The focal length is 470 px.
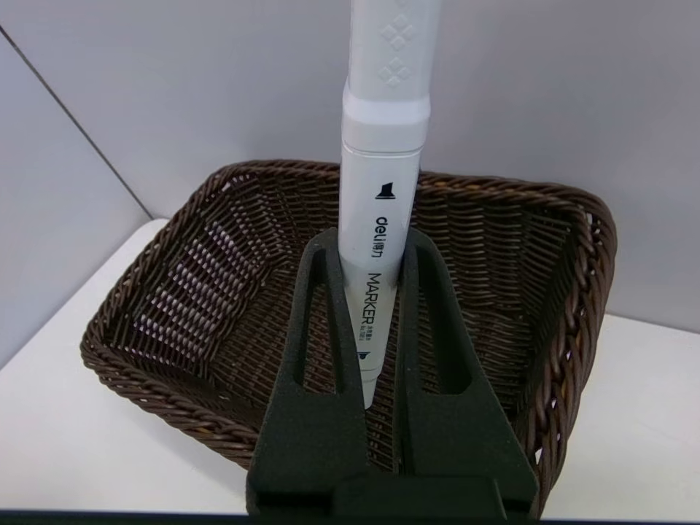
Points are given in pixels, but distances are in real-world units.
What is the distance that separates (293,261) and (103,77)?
0.787 feet

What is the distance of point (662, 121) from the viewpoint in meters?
0.215

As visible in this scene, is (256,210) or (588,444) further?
(256,210)

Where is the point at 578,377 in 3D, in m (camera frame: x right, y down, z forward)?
(0.091, 0.046, 0.194)

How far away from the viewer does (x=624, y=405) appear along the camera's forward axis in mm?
281

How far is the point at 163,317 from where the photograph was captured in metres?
0.353

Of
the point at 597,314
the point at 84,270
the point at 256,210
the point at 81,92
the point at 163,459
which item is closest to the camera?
the point at 597,314

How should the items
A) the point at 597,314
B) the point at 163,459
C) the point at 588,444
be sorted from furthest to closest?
1. the point at 163,459
2. the point at 588,444
3. the point at 597,314

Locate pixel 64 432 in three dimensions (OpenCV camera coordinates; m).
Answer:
(-0.249, 0.149, 0.395)

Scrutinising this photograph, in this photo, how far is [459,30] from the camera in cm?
22.9

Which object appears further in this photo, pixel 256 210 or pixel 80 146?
pixel 80 146

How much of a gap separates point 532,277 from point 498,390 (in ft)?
0.240

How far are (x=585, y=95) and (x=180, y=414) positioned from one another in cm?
25.5

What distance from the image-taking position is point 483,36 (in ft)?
0.739

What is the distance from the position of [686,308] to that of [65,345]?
53.2cm

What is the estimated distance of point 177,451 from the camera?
349 mm

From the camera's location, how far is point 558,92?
0.748 feet

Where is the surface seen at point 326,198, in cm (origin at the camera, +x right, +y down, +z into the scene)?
(-1.8, -4.7, 34.8)

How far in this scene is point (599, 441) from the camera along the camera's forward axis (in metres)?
0.271

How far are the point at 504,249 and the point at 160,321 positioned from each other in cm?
25.0

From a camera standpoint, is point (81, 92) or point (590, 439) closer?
point (590, 439)

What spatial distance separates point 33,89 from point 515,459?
1.839 ft

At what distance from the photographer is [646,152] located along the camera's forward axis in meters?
0.229
